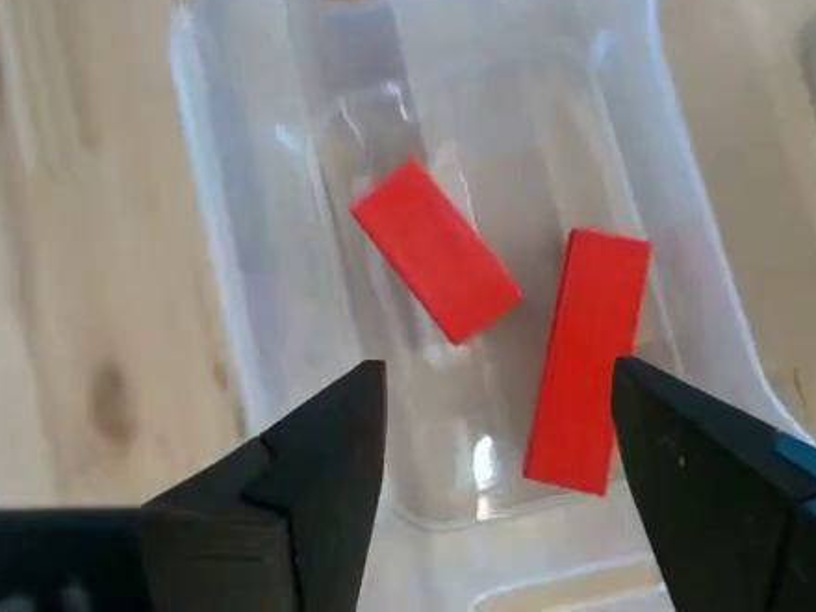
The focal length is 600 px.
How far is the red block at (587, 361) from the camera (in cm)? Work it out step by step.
Real size ≈ 8.8 cm
Endpoints: (563, 486), (612, 236)
Size in the image = √((612 - 563)² + (486 - 236)²) = 255 px
Depth = focal length × real size / size in the image = 600 × 8.8 / 255 = 20.7 cm
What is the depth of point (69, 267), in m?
0.252
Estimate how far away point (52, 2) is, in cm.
26.6
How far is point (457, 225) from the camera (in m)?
0.204
